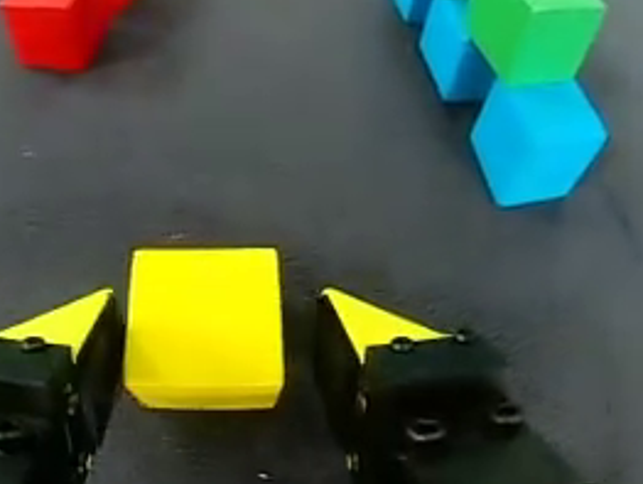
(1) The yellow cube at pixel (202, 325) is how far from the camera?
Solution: roughly 10.0 centimetres
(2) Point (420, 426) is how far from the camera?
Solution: roughly 7.8 centimetres
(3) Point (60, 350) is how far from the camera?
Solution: roughly 8.2 centimetres
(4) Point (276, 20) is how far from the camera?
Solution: roughly 19.3 centimetres
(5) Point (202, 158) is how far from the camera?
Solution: roughly 15.6 centimetres
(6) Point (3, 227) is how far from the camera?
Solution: roughly 13.4 centimetres
